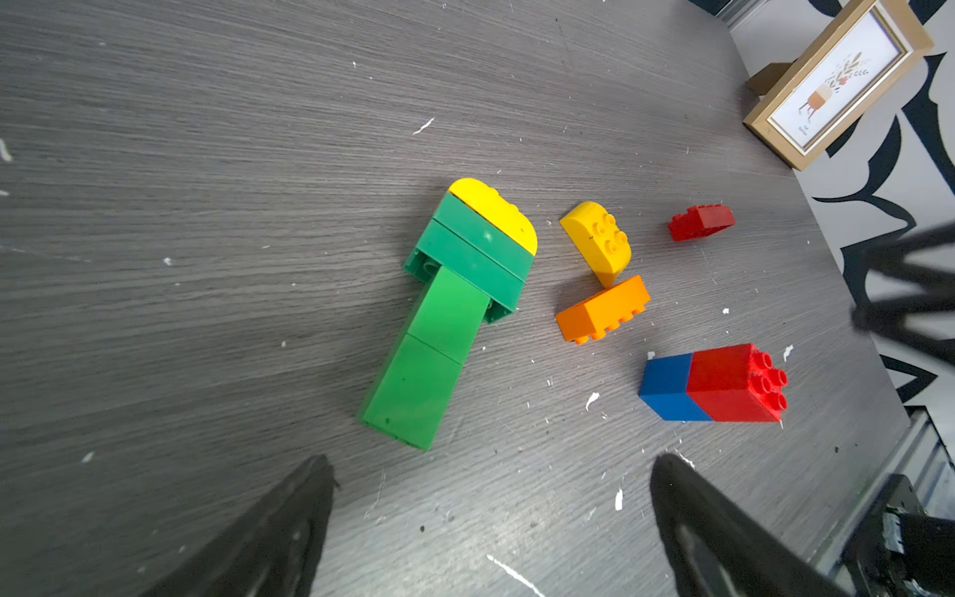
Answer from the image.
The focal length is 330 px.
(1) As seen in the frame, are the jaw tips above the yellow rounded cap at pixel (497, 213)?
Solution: No.
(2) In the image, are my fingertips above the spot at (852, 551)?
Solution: Yes.
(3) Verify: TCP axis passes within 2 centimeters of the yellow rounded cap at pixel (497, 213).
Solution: No
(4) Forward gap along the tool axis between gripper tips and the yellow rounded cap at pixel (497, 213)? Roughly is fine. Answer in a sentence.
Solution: Ignoring sideways offset, the yellow rounded cap at pixel (497, 213) is ahead of the fingertips along the tool axis by 13 centimeters.
